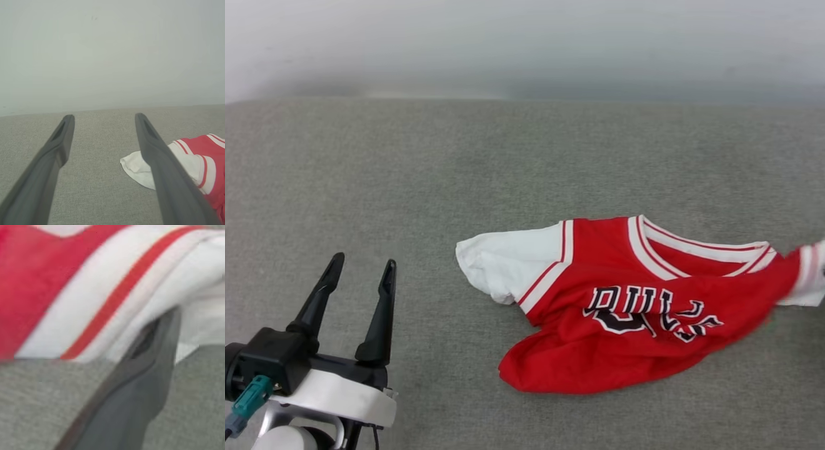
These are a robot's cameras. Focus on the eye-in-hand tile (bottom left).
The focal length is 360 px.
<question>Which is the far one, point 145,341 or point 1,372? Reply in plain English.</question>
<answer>Point 1,372 is further.</answer>
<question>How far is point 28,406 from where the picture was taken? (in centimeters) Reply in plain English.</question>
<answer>About 16.3 cm from the camera.</answer>
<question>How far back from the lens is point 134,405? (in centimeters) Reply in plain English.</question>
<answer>8.2 cm or so.</answer>
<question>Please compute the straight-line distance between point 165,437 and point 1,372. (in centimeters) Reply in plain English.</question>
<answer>Roughly 7.1 cm.</answer>
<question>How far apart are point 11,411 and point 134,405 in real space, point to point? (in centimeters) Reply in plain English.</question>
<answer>I get 9.3 cm.</answer>
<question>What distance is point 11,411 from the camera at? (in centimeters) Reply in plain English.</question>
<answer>Close to 16.4 cm.</answer>
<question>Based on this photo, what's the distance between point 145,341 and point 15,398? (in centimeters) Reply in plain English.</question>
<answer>8.3 cm or so.</answer>
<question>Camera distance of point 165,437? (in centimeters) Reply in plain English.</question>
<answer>The depth is 16.0 cm.</answer>
